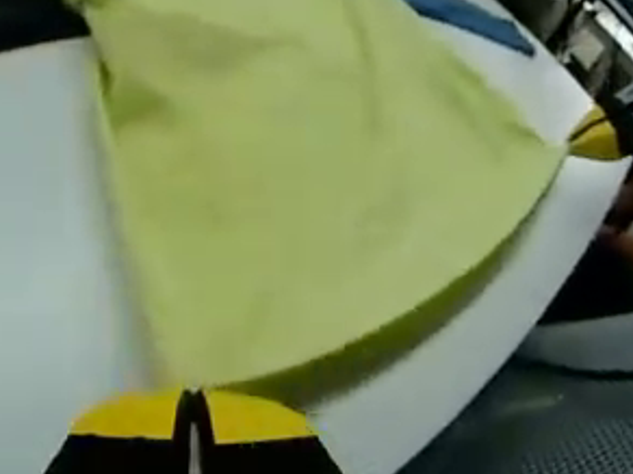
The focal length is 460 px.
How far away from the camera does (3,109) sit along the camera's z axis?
16.5 centimetres

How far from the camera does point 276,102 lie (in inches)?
9.60

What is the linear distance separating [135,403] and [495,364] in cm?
18.5

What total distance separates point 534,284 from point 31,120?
0.295 metres

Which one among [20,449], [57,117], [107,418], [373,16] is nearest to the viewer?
[107,418]

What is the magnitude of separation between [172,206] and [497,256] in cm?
19.1

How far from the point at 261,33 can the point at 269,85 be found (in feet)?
0.167

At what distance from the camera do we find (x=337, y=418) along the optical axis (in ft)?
0.549

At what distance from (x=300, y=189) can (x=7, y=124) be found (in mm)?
138

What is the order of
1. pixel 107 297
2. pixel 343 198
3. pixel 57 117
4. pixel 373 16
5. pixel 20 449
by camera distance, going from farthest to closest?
pixel 373 16, pixel 343 198, pixel 57 117, pixel 107 297, pixel 20 449

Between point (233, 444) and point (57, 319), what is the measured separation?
8.8 centimetres

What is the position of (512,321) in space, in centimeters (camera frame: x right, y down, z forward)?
(11.4, 4.8, 24.3)

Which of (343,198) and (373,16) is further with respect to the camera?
(373,16)

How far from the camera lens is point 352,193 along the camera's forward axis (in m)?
0.230

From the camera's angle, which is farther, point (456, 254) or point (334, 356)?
point (456, 254)

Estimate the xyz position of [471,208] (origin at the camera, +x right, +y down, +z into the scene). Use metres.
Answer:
(0.096, -0.015, 0.272)

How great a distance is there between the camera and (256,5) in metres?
0.295

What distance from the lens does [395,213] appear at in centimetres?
23.9

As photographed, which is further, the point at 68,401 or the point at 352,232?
the point at 352,232

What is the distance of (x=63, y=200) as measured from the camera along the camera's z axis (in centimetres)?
16.0

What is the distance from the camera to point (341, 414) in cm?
16.9

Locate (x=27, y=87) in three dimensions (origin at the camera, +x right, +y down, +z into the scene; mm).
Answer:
(-134, -71, 178)

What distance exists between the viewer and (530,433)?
0.578ft
